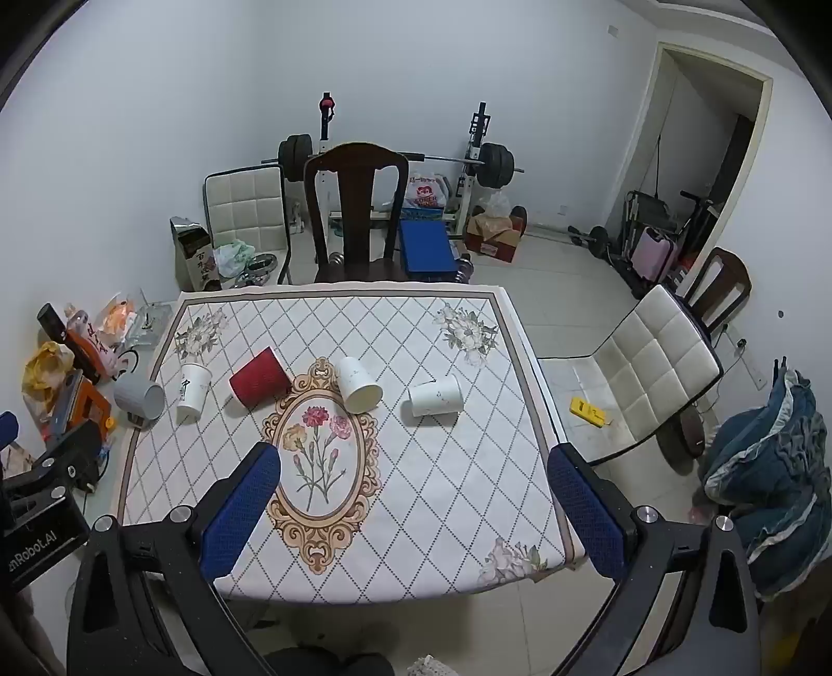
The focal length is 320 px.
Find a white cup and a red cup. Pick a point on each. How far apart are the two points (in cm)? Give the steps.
White cup: at (362, 393), depth ~ 53.8 cm
Red cup: at (261, 378), depth ~ 52.4 cm
Offset across the image ~ 18.5 cm
Depth offset = 53.8 - 52.4 = 1.4 cm
Total distance = sqrt(offset across the image**2 + depth offset**2) = sqrt(18.5**2 + 1.4**2) = 18.6 cm
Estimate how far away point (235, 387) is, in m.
0.509
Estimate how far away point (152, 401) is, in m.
0.478
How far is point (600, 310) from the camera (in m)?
2.043
